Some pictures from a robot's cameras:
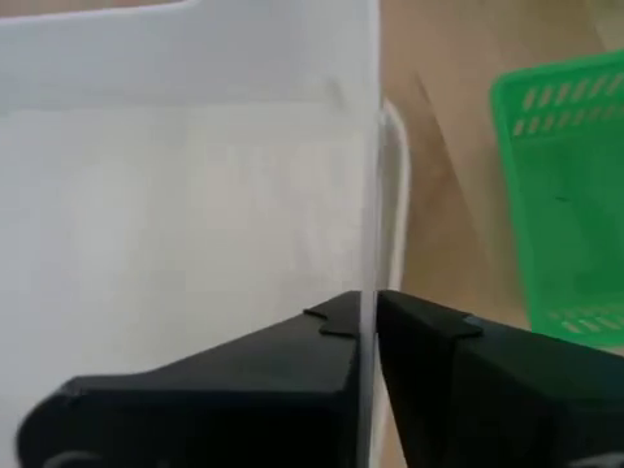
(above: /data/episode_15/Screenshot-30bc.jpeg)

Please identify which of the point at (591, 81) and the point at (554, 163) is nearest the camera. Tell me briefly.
The closer one is the point at (591, 81).
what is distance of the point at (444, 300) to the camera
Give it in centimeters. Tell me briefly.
Approximately 21.4 cm.
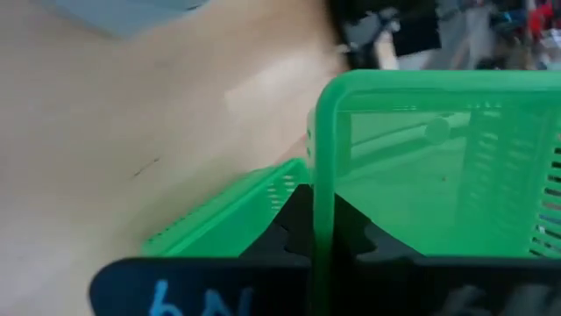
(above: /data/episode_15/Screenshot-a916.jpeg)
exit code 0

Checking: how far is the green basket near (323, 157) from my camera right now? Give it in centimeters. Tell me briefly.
Looks like 7.3 cm.
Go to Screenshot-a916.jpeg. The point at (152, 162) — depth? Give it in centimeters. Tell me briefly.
21.2 cm or so.
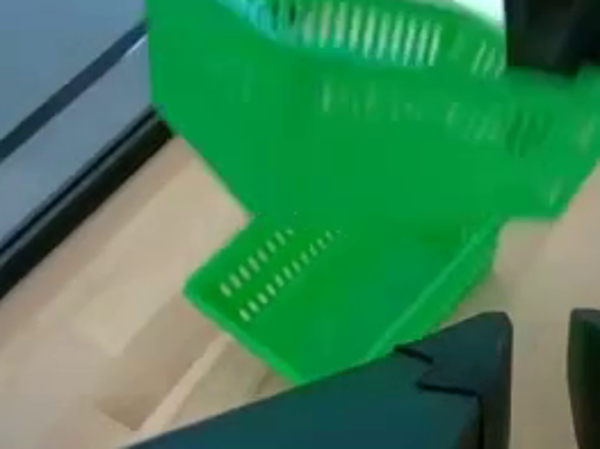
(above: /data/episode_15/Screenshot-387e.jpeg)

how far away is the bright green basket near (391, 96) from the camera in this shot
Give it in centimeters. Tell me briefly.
24.0 cm from the camera.
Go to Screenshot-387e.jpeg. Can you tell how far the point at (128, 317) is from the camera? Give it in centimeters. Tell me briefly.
Maybe 49.2 cm.
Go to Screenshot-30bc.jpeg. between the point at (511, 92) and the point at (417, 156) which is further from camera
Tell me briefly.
The point at (417, 156), it's more distant.
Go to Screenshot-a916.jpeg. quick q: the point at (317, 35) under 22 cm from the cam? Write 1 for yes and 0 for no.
0
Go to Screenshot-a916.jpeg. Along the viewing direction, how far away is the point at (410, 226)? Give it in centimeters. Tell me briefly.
13.4 cm.
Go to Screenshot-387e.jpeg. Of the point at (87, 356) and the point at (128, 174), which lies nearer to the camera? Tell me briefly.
The closer one is the point at (87, 356).
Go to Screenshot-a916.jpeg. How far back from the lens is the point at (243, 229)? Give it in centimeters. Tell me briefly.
Its depth is about 26.7 cm.
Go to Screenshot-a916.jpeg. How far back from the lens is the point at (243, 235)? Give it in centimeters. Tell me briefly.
The depth is 26.8 cm.
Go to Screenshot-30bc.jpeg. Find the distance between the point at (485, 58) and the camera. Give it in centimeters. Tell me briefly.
Approximately 22.2 cm.
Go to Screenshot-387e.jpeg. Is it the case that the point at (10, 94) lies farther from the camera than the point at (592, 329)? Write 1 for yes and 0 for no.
1
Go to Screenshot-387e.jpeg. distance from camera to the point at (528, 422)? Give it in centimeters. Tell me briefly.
Looks like 37.3 cm.
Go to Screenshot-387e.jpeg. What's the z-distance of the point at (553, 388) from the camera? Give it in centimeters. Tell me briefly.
38.0 cm, roughly.
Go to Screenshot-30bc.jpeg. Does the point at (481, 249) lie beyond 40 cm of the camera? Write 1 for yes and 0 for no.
0
